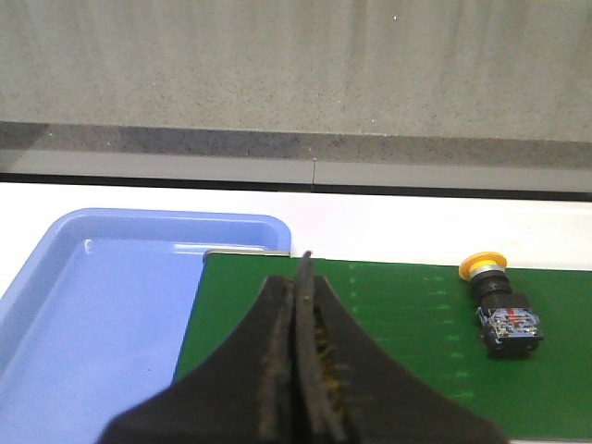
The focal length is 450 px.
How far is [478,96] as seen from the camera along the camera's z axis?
0.604m

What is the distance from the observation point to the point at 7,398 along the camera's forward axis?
0.376 m

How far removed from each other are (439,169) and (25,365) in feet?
1.595

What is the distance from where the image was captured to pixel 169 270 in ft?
1.594

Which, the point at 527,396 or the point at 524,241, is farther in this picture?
the point at 524,241

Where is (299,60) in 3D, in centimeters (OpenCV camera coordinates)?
(0.3, -18.9, 61.1)

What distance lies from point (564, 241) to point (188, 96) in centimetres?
49.3

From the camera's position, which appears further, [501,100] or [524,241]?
[501,100]

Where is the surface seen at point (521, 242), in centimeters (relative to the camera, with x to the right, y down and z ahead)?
(25.8, 4.8, 52.6)

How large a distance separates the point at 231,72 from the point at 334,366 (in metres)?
0.587

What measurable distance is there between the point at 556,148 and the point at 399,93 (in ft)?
0.658

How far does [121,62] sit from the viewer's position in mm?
624

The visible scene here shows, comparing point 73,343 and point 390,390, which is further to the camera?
point 73,343

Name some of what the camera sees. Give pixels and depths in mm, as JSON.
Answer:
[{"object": "blue tray", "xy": [103, 306], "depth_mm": 449}, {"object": "button", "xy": [499, 303], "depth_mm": 349}]

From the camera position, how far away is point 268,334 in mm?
86

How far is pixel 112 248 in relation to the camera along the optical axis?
0.509 m

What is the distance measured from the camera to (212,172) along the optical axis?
1.934ft

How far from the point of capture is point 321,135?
1.766 feet
